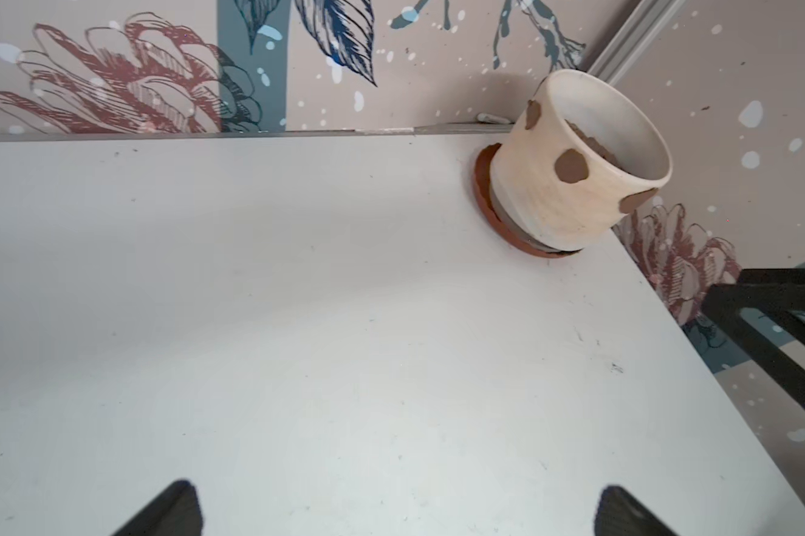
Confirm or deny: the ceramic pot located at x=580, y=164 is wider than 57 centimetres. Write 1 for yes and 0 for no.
0
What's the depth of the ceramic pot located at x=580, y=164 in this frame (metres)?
0.491
